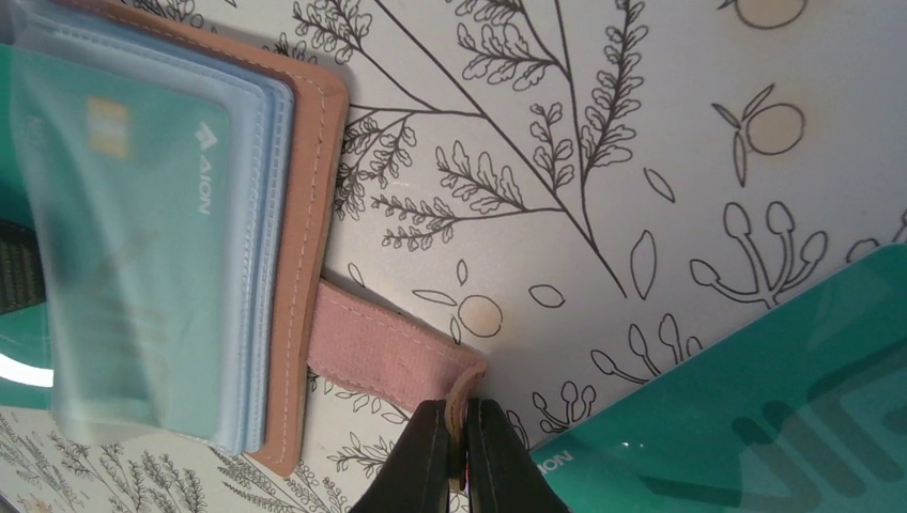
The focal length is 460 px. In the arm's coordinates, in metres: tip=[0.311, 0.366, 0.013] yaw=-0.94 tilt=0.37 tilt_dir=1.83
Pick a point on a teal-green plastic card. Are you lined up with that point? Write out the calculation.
Teal-green plastic card: pixel (121, 150)
Spot straight below the gripper: (469, 416)
Offset right in the picture ≈ -0.072 m
Offset up in the picture ≈ 0.056 m
Picture right, in the arm's axes = (cos(yaw), sin(yaw)) = (cos(-0.94), sin(-0.94)) = (0.590, -0.808)
Picture up, in the arm's axes = (-sin(yaw), cos(yaw)) = (0.808, 0.590)
Move = offset right · picture right + offset up · picture up = -0.072 · (0.590, -0.808) + 0.056 · (0.808, 0.590) = (0.003, 0.091) m
Target = tip + move = (0.311, 0.366) + (0.003, 0.091) = (0.314, 0.457) m
Distance to move = √(0.003² + 0.091²) = 0.091 m
Lined up (within 0.02 m)? 0.091 ≥ 0.02, so no
